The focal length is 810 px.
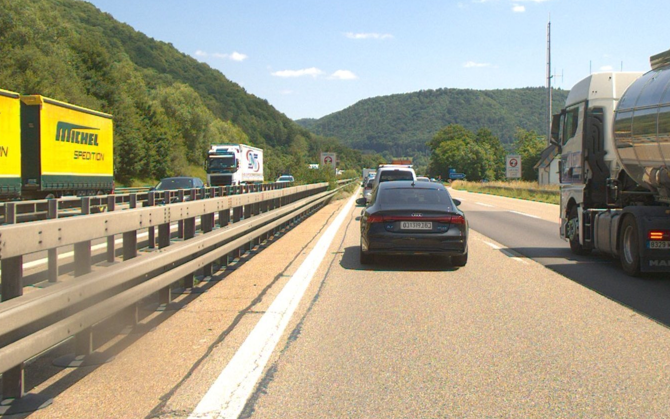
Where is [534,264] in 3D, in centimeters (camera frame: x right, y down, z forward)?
(357, 94, 1424)

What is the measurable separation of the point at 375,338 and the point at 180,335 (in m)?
1.84

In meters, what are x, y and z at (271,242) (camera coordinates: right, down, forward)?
(-1.44, 0.71, 18.63)

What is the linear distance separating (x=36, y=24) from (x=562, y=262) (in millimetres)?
59474

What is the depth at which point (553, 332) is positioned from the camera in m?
7.95

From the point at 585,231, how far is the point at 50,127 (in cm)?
1990

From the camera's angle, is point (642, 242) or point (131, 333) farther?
point (642, 242)

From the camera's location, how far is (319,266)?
1379 centimetres

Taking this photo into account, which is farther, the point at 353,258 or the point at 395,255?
the point at 353,258

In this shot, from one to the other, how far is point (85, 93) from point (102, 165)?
34.0m

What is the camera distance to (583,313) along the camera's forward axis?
30.0 ft

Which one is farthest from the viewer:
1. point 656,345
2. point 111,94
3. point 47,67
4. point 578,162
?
point 111,94

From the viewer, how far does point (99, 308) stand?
5932 millimetres

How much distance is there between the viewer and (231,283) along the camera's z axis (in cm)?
1165

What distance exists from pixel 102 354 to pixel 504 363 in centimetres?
333

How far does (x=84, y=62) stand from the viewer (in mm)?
74691

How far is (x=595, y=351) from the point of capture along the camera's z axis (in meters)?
7.23

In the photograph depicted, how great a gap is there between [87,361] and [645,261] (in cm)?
900

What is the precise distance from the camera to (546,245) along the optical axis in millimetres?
18130

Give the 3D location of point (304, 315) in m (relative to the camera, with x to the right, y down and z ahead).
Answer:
(-0.33, 1.10, 8.91)

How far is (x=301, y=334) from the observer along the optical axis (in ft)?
25.7

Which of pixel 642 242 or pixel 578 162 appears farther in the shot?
pixel 578 162

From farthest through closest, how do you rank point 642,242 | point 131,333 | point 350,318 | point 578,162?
point 578,162 > point 642,242 > point 350,318 > point 131,333
